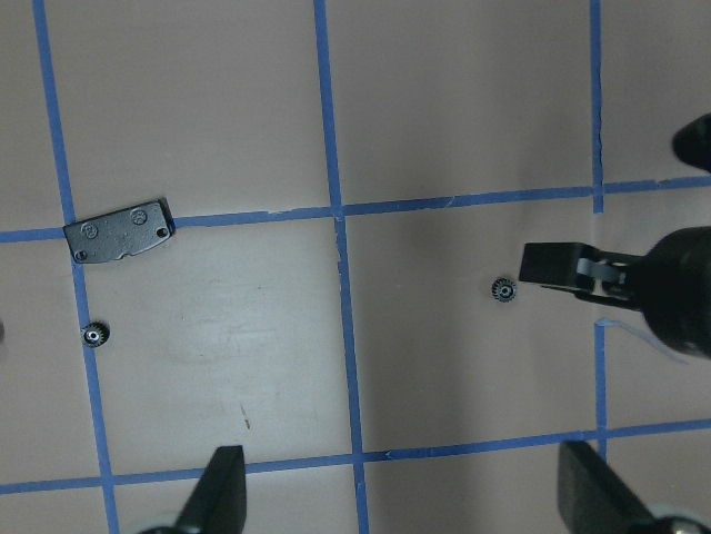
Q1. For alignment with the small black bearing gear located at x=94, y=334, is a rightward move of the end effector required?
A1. No.

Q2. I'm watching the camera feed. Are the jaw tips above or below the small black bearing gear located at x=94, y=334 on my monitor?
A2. The jaw tips appear below the small black bearing gear located at x=94, y=334 in the camera image.

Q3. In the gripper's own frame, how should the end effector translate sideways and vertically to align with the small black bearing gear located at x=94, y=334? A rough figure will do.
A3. The gripper should go 0.25 m to the left and 0.04 m down.

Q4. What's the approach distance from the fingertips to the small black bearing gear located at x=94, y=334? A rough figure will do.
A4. Something like 0.30 m.

